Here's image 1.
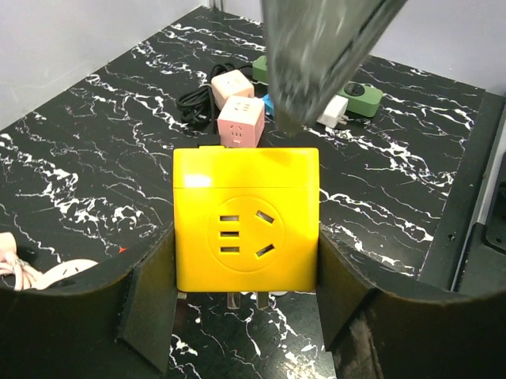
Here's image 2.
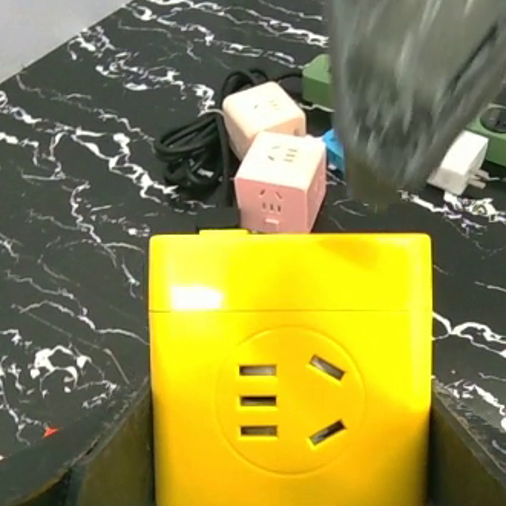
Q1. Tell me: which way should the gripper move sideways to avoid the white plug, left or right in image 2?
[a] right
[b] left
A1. b

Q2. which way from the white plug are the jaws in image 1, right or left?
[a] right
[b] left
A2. b

